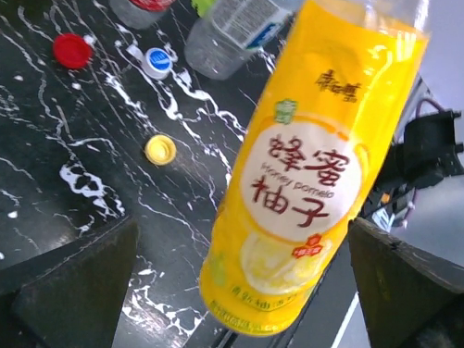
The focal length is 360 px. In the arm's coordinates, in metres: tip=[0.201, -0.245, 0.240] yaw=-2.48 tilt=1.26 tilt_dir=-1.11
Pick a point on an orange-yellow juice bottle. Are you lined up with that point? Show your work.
Orange-yellow juice bottle: at (312, 154)
Where the gripper would land if lowered straight down: (107, 266)
Error right in the image ~ 0.011 m
Error up in the image ~ 0.023 m
Image right, in the arm's axes = (cos(yaw), sin(yaw)) = (cos(-2.48), sin(-2.48)) = (-0.789, -0.614)
Image up, in the arm's axes = (-sin(yaw), cos(yaw)) = (0.614, -0.789)
Move = error right * image right + error up * image up = 0.011 * (-0.789, -0.614) + 0.023 * (0.614, -0.789) = (0.005, -0.025) m
Target = tip + move = (0.201, -0.245) + (0.005, -0.025) = (0.206, -0.270) m
Length of the move = sqrt(0.005**2 + (-0.025)**2) = 0.025 m
Lined up (within 0.02 m)? 0.025 >= 0.02, so no
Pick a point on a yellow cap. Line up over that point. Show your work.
Yellow cap: at (160, 149)
Where the gripper would land if lowered straight down: (107, 266)
Error right in the image ~ 0.037 m
Error up in the image ~ 0.124 m
Image right, in the arm's axes = (cos(yaw), sin(yaw)) = (cos(-2.48), sin(-2.48)) = (-0.789, -0.614)
Image up, in the arm's axes = (-sin(yaw), cos(yaw)) = (0.614, -0.789)
Move = error right * image right + error up * image up = 0.037 * (-0.789, -0.614) + 0.124 * (0.614, -0.789) = (0.047, -0.121) m
Target = tip + move = (0.201, -0.245) + (0.047, -0.121) = (0.248, -0.366) m
Length of the move = sqrt(0.047**2 + (-0.121)**2) = 0.130 m
Already lined up (within 0.02 m)? 0.130 >= 0.02, so no
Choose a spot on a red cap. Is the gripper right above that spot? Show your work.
Red cap: at (71, 50)
Where the gripper would land if lowered straight down: (107, 266)
Error right in the image ~ -0.066 m
Error up in the image ~ 0.202 m
Image right, in the arm's axes = (cos(yaw), sin(yaw)) = (cos(-2.48), sin(-2.48)) = (-0.789, -0.614)
Image up, in the arm's axes = (-sin(yaw), cos(yaw)) = (0.614, -0.789)
Move = error right * image right + error up * image up = -0.066 * (-0.789, -0.614) + 0.202 * (0.614, -0.789) = (0.176, -0.119) m
Target = tip + move = (0.201, -0.245) + (0.176, -0.119) = (0.377, -0.364) m
Length of the move = sqrt(0.176**2 + (-0.119)**2) = 0.212 m
Lined up (within 0.02 m)? 0.212 >= 0.02, so no
